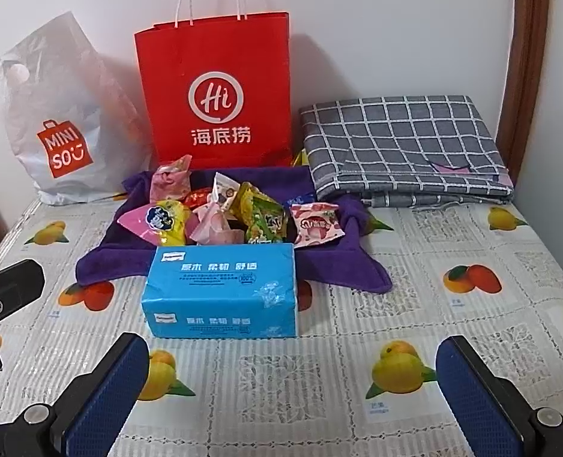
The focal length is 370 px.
Is it the point at (481, 373) or the point at (279, 273) that's farther from the camera? -> the point at (279, 273)
which of the point at (445, 258) and the point at (433, 5) does the camera see from farther away -> the point at (433, 5)
Say whether the point at (260, 180) is located less than 1 m from the camera that shot this. Yes or no? -> yes
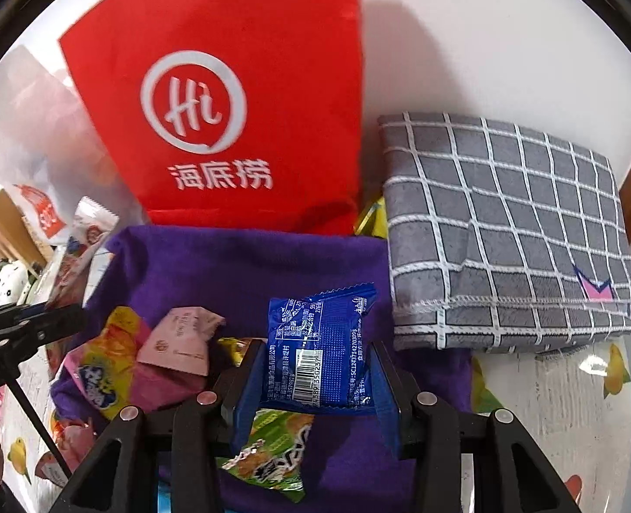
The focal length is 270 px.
Is it the point at (339, 475) or the point at (379, 327) that's farther from the camera? -> the point at (379, 327)
which of the point at (299, 228) and the point at (97, 371) does the camera see from farther away -> the point at (299, 228)
Say whether the point at (343, 493) is located less than 0.06 m from the camera that shot this. Yes or no? -> no
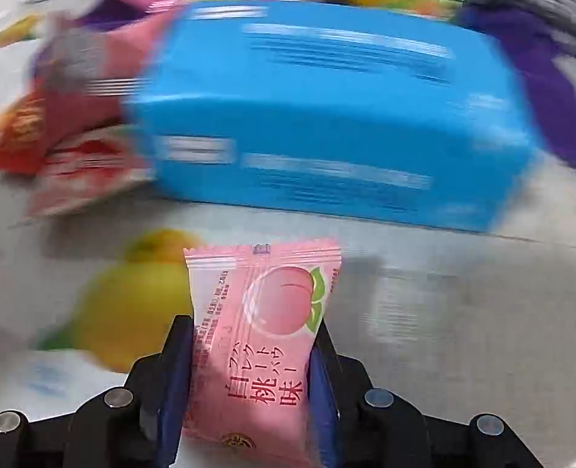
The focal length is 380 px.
Is it the point at (313, 329) or the point at (568, 226) that's farther from the camera? -> the point at (568, 226)
which of the point at (143, 178) and the point at (431, 115) does the camera see from farther away -> the point at (143, 178)
Say whether the point at (377, 142) is located less than 0.3 m from the camera that shot this. Yes or no? -> yes
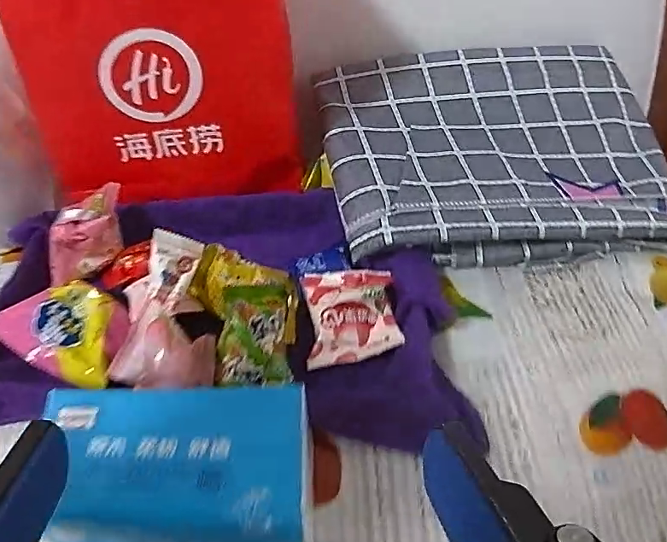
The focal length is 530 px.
Is it the point at (315, 183) or the point at (634, 451) that's farther from the camera? -> the point at (315, 183)
which of the point at (600, 168) and the point at (389, 517) does the camera see from farther away -> the point at (600, 168)
Say whether the point at (391, 208) is located less than 0.2 m from the camera that shot this. Yes or no? -> no
